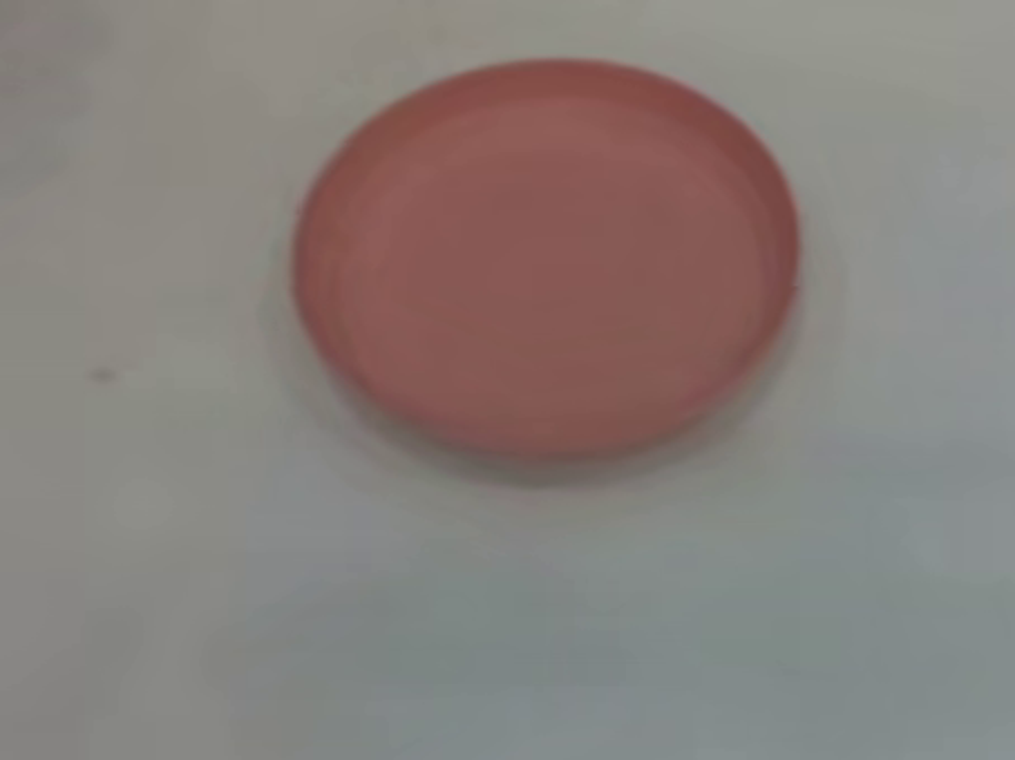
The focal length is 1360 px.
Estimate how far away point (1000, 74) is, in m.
0.611
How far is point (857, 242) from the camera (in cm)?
56.6
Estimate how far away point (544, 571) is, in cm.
49.6
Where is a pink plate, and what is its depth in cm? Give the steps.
Pixel: (546, 255)
Endpoints: (296, 260), (797, 260)
Apparent size = 797 − 296 = 501 px
Real size ≈ 20.1 cm
Distance = focal length × real size / apparent size = 1360 × 20.1 / 501 = 54.6 cm
